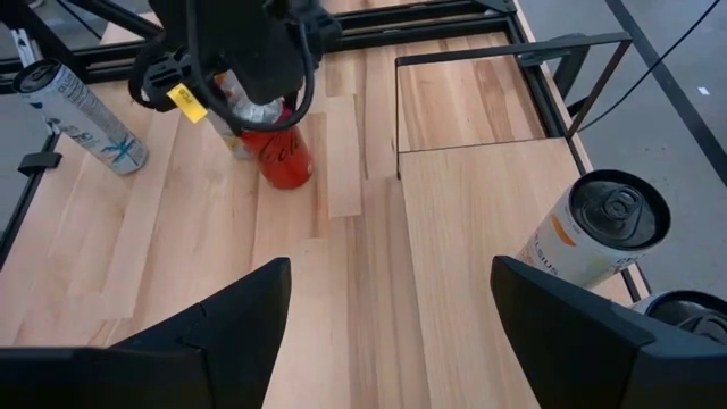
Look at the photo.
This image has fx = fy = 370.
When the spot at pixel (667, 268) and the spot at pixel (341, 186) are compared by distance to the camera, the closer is the spot at pixel (341, 186).
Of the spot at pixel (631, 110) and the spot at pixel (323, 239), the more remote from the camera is the spot at pixel (631, 110).
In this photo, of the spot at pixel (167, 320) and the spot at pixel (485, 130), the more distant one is the spot at pixel (485, 130).
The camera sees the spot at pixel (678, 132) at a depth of 57.6 inches.
